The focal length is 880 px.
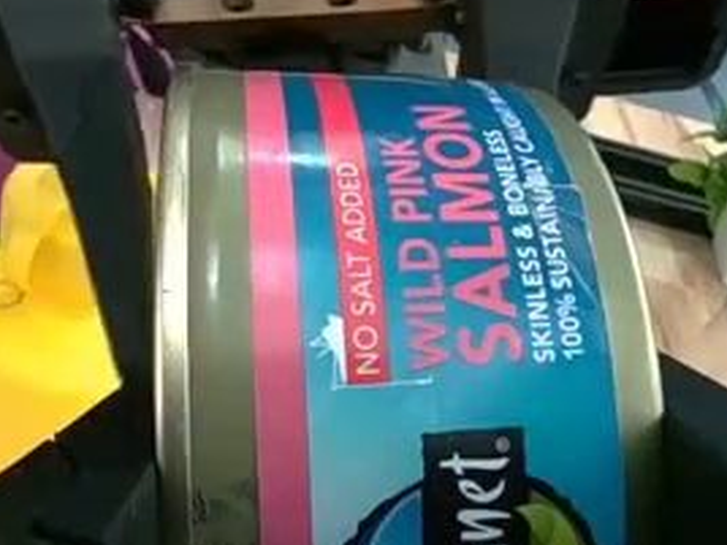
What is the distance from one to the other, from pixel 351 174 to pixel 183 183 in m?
0.016

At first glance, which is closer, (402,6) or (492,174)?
(492,174)

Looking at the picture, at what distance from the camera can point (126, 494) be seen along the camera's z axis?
6.6cm

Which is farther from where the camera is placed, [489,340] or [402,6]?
[402,6]

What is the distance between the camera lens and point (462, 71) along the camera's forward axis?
0.156 m

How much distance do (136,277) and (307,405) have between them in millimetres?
59

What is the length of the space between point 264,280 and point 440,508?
0.080 feet

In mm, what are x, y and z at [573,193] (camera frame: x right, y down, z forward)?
(20, -8, 85)

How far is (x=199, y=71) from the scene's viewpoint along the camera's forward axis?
0.093 metres

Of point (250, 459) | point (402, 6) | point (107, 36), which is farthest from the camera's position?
point (402, 6)

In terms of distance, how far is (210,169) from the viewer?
0.269ft

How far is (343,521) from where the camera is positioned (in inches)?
2.93

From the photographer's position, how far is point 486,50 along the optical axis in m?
0.143

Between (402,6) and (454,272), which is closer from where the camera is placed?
(454,272)

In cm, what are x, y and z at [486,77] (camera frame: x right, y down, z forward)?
(2.0, -3.2, 14.3)

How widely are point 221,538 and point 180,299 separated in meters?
0.020

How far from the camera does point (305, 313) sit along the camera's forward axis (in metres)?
0.076

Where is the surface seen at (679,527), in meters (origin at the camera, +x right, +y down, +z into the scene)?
(0.028, 0.022, 0.079)

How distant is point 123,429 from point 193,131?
0.029 m

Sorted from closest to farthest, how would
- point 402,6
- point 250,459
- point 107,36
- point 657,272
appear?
point 250,459, point 107,36, point 402,6, point 657,272

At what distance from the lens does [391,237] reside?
0.080 m

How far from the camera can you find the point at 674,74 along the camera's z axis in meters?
0.193
